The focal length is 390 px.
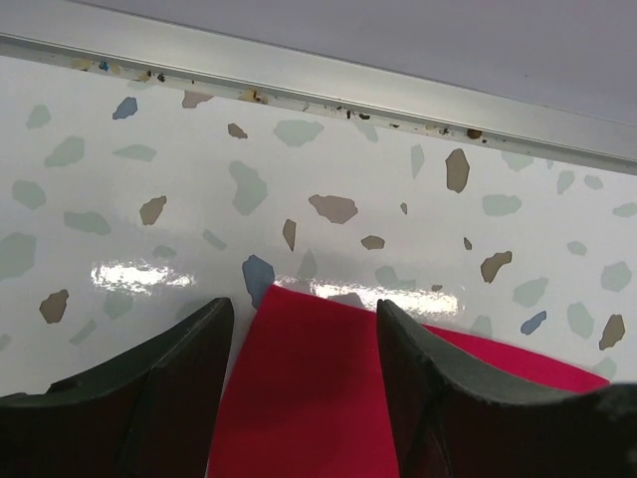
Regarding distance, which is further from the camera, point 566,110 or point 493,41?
point 566,110

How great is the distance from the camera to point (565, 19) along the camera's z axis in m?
0.191

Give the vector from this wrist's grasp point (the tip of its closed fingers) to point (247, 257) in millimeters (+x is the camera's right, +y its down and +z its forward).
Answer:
(-23, -18, 8)

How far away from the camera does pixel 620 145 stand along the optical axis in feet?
0.694

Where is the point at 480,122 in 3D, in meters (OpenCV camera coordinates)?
(0.080, -0.061, 0.199)

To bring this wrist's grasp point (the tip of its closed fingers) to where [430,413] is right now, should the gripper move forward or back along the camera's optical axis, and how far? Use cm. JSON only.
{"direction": "back", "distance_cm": 7.0}

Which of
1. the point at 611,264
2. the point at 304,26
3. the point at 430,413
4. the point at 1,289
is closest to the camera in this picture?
the point at 430,413

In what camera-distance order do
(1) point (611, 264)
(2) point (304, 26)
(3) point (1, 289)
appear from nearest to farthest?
1. (3) point (1, 289)
2. (2) point (304, 26)
3. (1) point (611, 264)

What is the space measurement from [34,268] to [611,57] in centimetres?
28.2

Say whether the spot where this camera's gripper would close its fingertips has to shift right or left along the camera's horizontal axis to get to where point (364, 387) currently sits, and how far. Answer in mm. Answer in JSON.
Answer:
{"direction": "right", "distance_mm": 25}

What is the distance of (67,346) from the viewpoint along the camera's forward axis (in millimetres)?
140

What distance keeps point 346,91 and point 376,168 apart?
0.045 metres

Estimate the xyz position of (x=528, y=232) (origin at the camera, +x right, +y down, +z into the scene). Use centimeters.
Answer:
(9.7, -0.5, 18.5)

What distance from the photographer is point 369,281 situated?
0.545 feet

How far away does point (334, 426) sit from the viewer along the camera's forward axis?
0.158 metres

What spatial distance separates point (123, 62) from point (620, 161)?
0.256 metres

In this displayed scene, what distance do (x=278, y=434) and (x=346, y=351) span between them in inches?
1.67

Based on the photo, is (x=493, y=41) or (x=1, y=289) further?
(x=493, y=41)

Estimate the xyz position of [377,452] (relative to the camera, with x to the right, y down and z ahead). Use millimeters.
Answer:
(22, 88, 161)

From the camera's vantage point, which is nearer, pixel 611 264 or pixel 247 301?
pixel 247 301

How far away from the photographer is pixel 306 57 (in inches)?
7.23

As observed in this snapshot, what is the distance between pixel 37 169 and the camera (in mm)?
142

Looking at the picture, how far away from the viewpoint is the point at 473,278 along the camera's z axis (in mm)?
177

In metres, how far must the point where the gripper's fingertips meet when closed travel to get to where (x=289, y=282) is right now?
0.015

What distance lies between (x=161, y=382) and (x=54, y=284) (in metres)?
0.088

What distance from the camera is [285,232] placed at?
0.160 m
